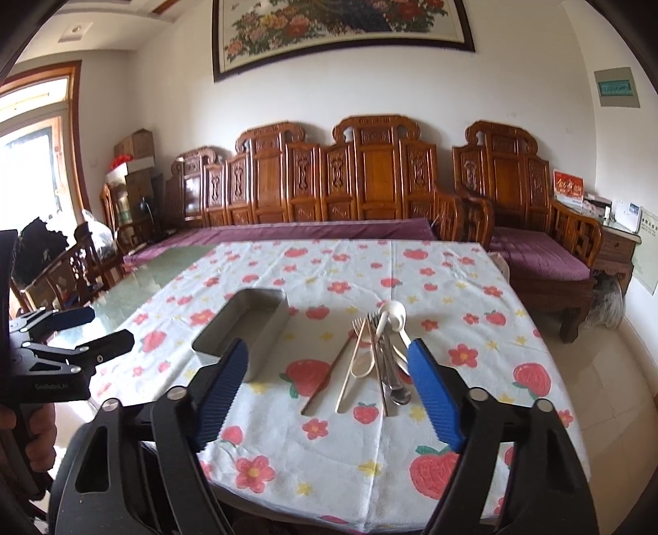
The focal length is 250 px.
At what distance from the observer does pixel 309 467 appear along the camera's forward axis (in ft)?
0.80

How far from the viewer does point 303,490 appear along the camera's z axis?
0.22m

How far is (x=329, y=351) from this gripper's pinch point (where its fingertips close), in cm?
31.5

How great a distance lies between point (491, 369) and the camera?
1.098ft

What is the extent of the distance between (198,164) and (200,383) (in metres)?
2.07

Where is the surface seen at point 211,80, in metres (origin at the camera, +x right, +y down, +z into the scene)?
(-0.885, -1.511, 1.341)

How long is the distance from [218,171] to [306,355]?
1.71m

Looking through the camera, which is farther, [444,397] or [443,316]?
[443,316]

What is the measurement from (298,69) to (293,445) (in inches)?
72.56

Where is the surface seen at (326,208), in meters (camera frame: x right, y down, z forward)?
(-0.007, -0.423, 1.510)

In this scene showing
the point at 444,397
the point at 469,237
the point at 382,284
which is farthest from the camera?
the point at 469,237

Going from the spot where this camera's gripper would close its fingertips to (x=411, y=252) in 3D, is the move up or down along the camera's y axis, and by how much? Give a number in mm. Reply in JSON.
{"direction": "up", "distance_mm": 116}

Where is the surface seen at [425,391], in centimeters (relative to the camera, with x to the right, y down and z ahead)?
(4.1, 4.8, 9.3)

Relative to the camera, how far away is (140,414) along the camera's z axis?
63 mm

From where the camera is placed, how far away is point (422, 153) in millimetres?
1270

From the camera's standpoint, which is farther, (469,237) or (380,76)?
(380,76)

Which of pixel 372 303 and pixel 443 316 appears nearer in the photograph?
pixel 443 316

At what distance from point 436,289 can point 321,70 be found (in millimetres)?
1516

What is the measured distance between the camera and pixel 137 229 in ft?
5.08

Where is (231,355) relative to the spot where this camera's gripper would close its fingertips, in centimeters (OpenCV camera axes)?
(-4.2, -0.4, -3.1)

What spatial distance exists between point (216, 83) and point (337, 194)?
132.3 centimetres

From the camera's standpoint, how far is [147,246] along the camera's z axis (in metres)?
1.53

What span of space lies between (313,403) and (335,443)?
75mm

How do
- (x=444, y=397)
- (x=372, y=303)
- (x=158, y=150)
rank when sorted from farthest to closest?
(x=158, y=150) → (x=372, y=303) → (x=444, y=397)

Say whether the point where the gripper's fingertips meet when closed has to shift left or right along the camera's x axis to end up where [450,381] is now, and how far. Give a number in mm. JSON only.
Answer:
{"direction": "right", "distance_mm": 45}

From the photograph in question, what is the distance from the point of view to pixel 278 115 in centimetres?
141.5

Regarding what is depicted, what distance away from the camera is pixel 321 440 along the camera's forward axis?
28.0 centimetres
